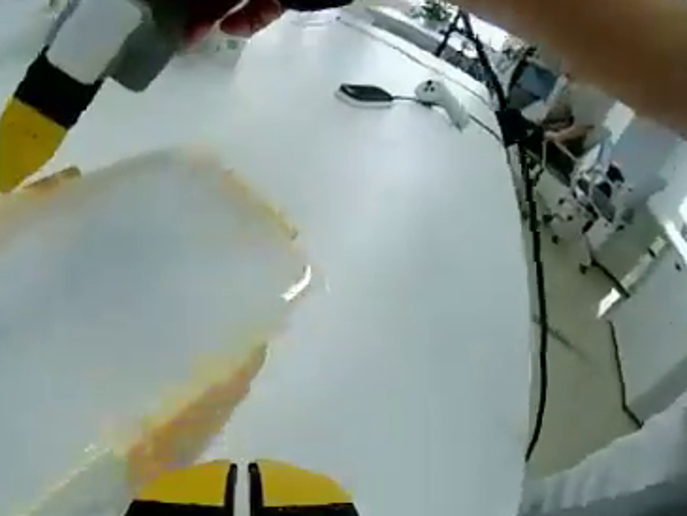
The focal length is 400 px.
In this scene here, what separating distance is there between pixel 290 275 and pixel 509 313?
202 mm

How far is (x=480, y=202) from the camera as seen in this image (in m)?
0.472

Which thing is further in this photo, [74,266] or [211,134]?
[211,134]

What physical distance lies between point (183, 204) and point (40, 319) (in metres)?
0.129

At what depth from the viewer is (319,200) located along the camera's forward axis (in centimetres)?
32.6

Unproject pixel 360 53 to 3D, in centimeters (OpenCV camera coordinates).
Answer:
(6.2, -46.7, 83.8)

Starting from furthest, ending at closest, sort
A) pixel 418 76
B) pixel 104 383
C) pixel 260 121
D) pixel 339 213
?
pixel 418 76 > pixel 260 121 > pixel 339 213 > pixel 104 383

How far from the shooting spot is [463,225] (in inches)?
15.97

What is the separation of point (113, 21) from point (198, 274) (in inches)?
6.20

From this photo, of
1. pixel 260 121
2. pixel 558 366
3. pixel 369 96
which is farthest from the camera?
pixel 558 366

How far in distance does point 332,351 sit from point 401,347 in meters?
0.051

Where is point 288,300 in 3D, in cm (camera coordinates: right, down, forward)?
(-3.3, 2.6, 23.8)

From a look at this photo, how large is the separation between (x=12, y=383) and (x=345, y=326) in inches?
7.41

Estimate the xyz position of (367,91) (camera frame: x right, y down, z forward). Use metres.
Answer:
(0.047, -0.249, 0.567)

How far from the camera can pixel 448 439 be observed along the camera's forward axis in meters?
0.215

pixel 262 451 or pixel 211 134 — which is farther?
pixel 211 134

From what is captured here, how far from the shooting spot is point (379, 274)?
290 millimetres

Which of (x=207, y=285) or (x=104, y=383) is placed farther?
(x=207, y=285)

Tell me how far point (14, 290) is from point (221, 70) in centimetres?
40.3

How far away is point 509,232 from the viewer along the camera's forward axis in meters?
0.447

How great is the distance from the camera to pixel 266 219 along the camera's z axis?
0.281 m

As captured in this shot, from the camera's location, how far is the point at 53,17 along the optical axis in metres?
0.468

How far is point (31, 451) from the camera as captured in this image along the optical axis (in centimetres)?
11.5
